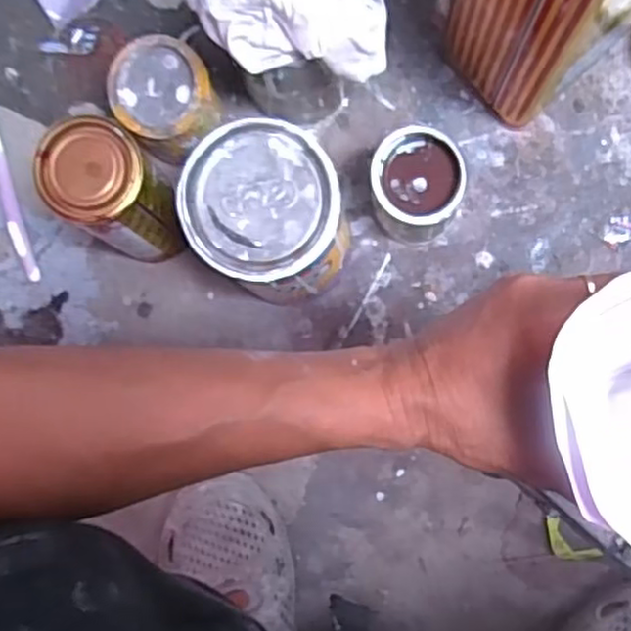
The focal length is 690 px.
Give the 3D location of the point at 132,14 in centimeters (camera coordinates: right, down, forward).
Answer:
(-15.0, -25.0, 65.5)

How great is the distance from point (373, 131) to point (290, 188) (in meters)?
0.17

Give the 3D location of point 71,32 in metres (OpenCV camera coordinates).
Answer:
(-0.201, -0.233, 0.658)

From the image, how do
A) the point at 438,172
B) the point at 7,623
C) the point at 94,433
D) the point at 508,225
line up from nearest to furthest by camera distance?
the point at 7,623 → the point at 94,433 → the point at 438,172 → the point at 508,225

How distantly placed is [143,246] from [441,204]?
236mm

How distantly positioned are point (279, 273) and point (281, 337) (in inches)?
5.33

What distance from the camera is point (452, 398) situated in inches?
11.42

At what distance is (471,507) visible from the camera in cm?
57.0

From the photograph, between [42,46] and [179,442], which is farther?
[42,46]

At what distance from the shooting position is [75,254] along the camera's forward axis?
0.64 metres

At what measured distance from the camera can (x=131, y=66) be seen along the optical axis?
1.902ft

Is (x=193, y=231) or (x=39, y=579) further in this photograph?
(x=193, y=231)

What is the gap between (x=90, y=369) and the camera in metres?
0.27

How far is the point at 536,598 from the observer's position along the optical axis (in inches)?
21.95

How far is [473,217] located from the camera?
60.6cm

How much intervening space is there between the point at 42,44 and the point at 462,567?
57.7 cm

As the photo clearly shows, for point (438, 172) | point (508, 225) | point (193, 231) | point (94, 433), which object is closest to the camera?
point (94, 433)

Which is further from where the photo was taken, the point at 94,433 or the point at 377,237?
the point at 377,237

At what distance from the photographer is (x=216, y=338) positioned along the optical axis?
61.6cm

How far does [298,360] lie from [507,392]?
0.09 metres

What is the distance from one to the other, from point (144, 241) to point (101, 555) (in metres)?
0.36

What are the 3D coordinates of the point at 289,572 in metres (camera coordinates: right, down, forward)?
(-0.022, 0.214, 0.554)

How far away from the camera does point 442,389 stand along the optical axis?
291 mm
